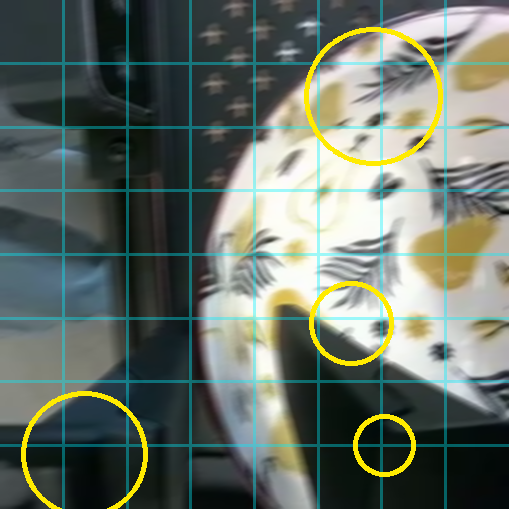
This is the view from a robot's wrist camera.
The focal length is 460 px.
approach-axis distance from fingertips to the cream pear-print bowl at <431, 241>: 3.4cm
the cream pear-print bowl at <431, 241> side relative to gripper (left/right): Right
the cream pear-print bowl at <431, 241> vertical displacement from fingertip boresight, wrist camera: 1.1cm up
